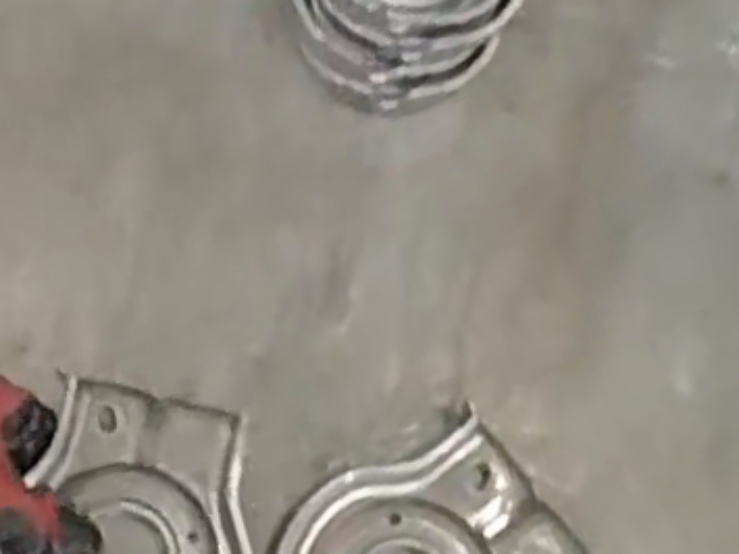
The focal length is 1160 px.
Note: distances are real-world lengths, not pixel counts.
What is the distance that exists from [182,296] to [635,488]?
0.705ft

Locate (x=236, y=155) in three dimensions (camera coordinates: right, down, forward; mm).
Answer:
(-66, -60, 565)

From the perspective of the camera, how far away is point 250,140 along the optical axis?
0.57 meters

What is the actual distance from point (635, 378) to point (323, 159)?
6.86 inches

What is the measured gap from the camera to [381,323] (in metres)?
0.55

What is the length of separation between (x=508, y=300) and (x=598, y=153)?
0.296 ft

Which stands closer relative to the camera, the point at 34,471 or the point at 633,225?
the point at 34,471

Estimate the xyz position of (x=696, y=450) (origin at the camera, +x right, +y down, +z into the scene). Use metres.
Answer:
(0.138, 0.074, 0.548)

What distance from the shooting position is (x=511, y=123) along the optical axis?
595mm

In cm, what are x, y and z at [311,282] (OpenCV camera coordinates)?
(-2.9, 0.2, 55.5)

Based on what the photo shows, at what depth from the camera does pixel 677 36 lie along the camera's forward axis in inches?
24.56

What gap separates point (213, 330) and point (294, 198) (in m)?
0.08

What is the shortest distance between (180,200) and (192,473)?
5.04 inches

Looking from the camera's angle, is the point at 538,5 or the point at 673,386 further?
the point at 538,5

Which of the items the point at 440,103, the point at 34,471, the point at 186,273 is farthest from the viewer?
the point at 440,103

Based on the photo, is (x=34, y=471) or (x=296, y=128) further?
(x=296, y=128)

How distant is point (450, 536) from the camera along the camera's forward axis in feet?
1.66

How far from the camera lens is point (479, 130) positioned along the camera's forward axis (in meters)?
0.59

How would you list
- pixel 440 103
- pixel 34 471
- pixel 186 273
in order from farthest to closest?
pixel 440 103
pixel 186 273
pixel 34 471

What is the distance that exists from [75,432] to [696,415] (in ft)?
0.90

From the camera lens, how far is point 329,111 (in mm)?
579

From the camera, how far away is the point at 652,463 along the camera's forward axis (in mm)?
546

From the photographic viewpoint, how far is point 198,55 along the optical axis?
585 mm
